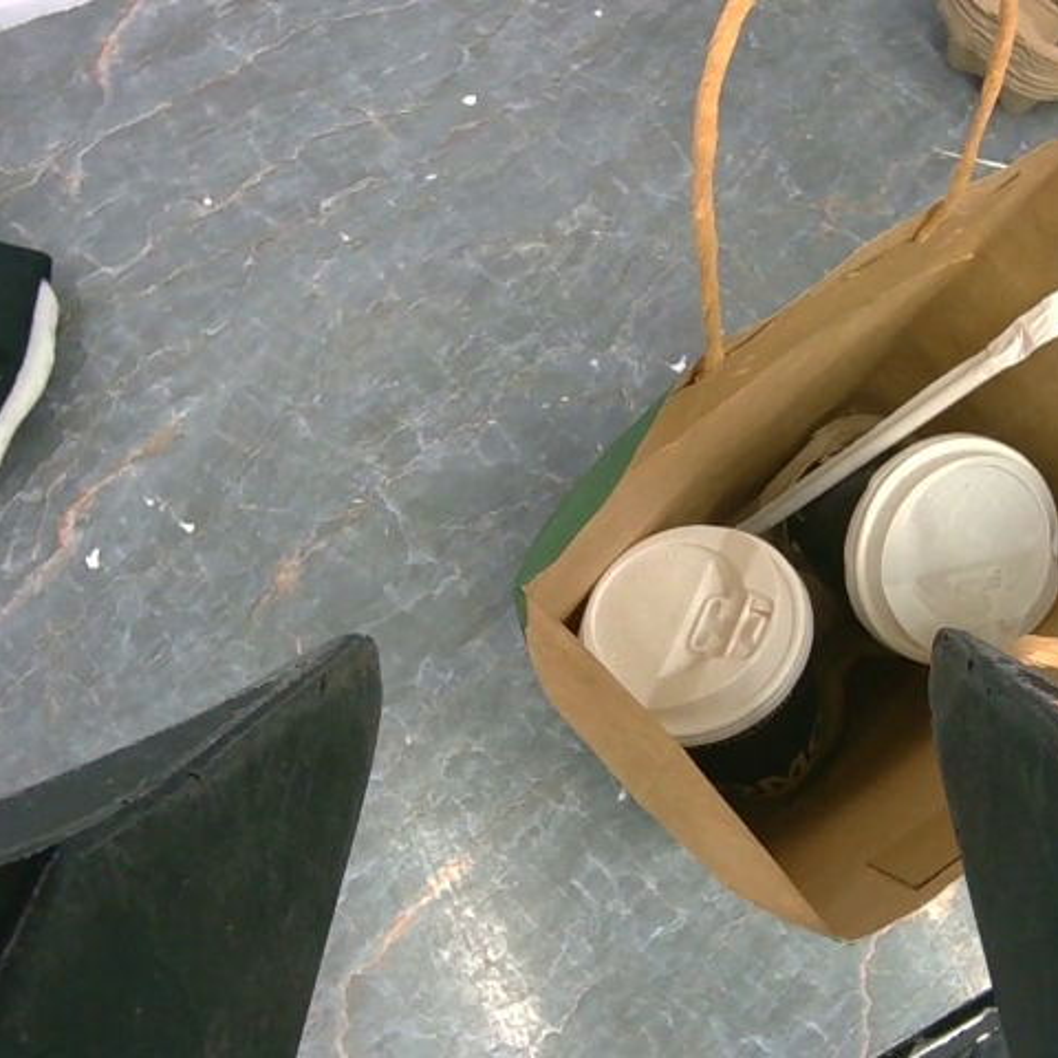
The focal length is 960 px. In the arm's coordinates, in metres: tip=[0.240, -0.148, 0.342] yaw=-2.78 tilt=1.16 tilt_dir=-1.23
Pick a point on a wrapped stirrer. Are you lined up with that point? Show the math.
Wrapped stirrer: at (948, 393)
Going straight down, the gripper lands at: (634, 708)
Gap right in the picture ≈ 0.118 m
Gap up in the picture ≈ 0.122 m
Picture right, in the arm's axes = (cos(yaw), sin(yaw)) = (cos(-2.78), sin(-2.78)) = (-0.935, -0.354)
Picture up, in the arm's axes = (-sin(yaw), cos(yaw)) = (0.354, -0.935)
Move = gap right · picture right + gap up · picture up = 0.118 · (-0.935, -0.354) + 0.122 · (0.354, -0.935) = (-0.067, -0.156) m
Target = tip + move = (0.240, -0.148) + (-0.067, -0.156) = (0.173, -0.304) m
Distance to move = √((-0.067)² + (-0.156)²) = 0.170 m
Lined up (within 0.02 m)? 0.170 ≥ 0.02, so no
